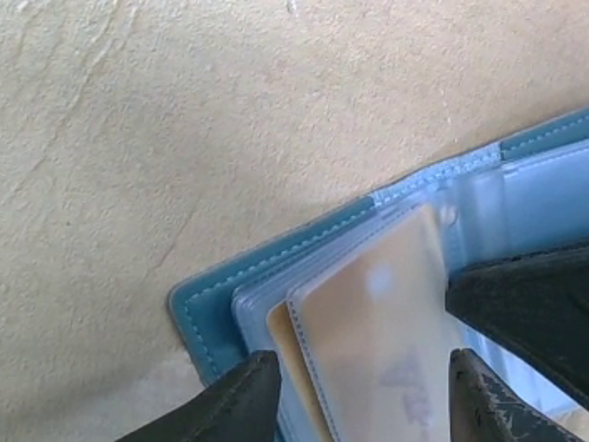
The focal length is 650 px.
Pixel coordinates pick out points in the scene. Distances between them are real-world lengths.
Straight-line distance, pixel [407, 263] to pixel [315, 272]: 3.0 cm.
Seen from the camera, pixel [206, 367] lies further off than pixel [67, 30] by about 2.7 cm.
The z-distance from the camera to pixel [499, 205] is 18.5 cm.
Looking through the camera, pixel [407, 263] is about 18.0 cm away.
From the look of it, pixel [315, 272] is 16.4 cm from the camera.
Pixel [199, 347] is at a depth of 16.1 cm.
